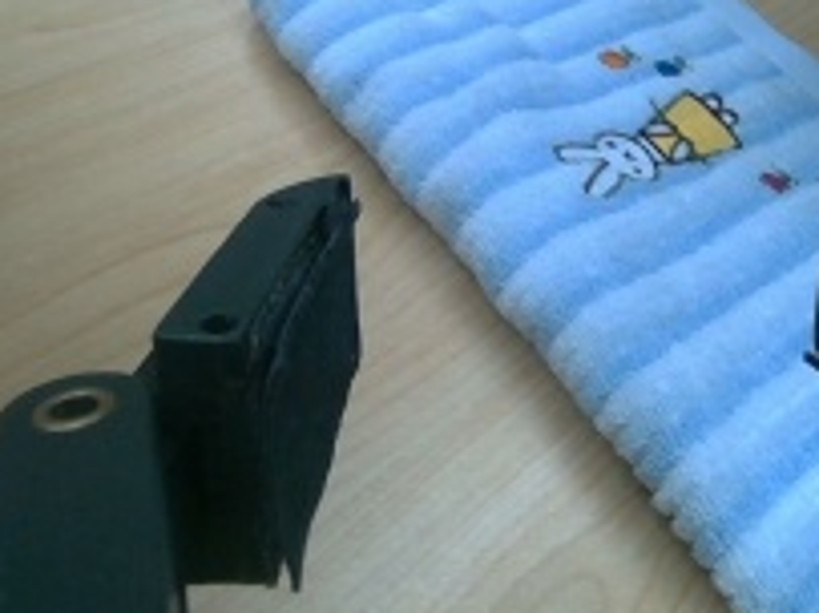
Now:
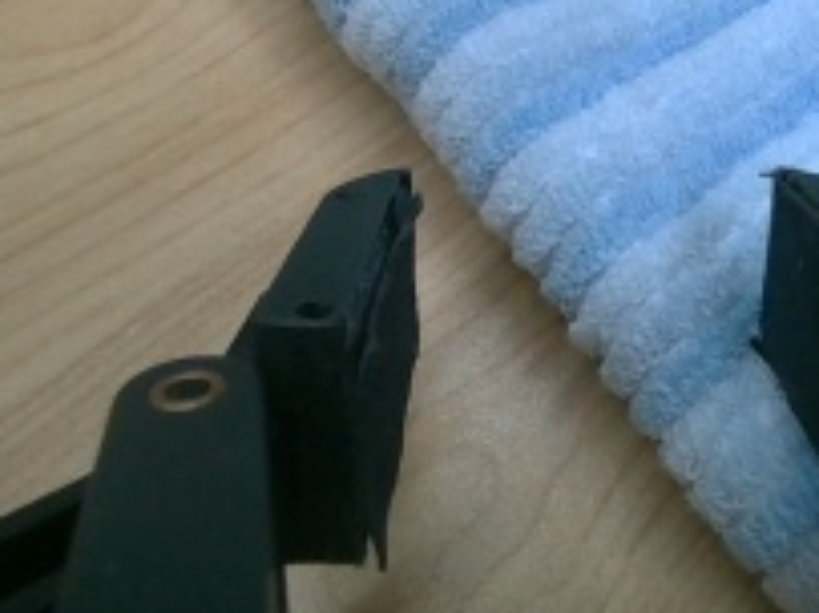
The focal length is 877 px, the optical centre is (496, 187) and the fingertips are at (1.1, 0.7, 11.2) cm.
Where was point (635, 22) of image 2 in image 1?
[685, 297]
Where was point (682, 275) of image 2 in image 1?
[724, 461]
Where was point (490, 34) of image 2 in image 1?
[599, 307]
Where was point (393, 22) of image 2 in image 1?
[536, 296]
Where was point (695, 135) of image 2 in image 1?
[727, 372]
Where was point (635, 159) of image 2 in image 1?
[692, 389]
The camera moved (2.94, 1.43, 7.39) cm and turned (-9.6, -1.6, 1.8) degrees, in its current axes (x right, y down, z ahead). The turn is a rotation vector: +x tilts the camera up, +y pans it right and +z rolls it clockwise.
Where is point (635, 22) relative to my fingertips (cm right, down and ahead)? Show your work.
In image 1: (685, 297)
Lens distortion: small
With the camera's turn undone = (685, 297) rotated by (9.6, 1.6, -1.8) degrees = (711, 143)
Shift in y = 143 - 22 = 121 px
Pixels from centre = 143 - 187 = -44 px
Depth = (focal length · move down - pixels from centre · move ahead) / shift = (877 · 1.43 - (-44) · 7.39) / 121 = (1254.11 - (-325.16)) / 121 = 1579.27 / 121 = 13.1 cm
Right of the camera = (x - centre x) · depth / focal length = (635 - 496) · 13.1 / 877 = 2.1 cm
Down from the camera = (y - centre y) · depth / focal length = (22 - 187) · 13.1 / 877 = -2.5 cm
Offset = (right, down, depth) - fingertips = (2.1, -2.5, 13.1) - (1.1, 0.7, 11.2) = (1.0, -3.2, 1.9) cm
Would the fingertips close on that exact spot? no
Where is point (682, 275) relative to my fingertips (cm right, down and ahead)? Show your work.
In image 1: (724, 461)
Lens distortion: small
With the camera's turn undone = (724, 461) rotated by (9.6, 1.6, -1.8) degrees = (748, 300)
Shift in x = 748 - 682 = 66 px
Pixels from centre = 748 - 496 = 252 px
Depth = (focal length · move right - pixels from centre · move ahead) / shift = (877 · 2.94 - 252 · 7.39) / 66 = (2578.38 - 1862.28) / 66 = 716.1 / 66 = 10.8 cm
Right of the camera = (x - centre x) · depth / focal length = (682 - 496) · 10.8 / 877 = 2.3 cm
Down from the camera = (y - centre y) · depth / focal length = (275 - 187) · 10.8 / 877 = 1.1 cm
Offset = (right, down, depth) - fingertips = (2.3, 1.1, 10.8) - (1.1, 0.7, 11.2) = (1.2, 0.4, -0.4) cm
Would the fingertips close on that exact spot? yes
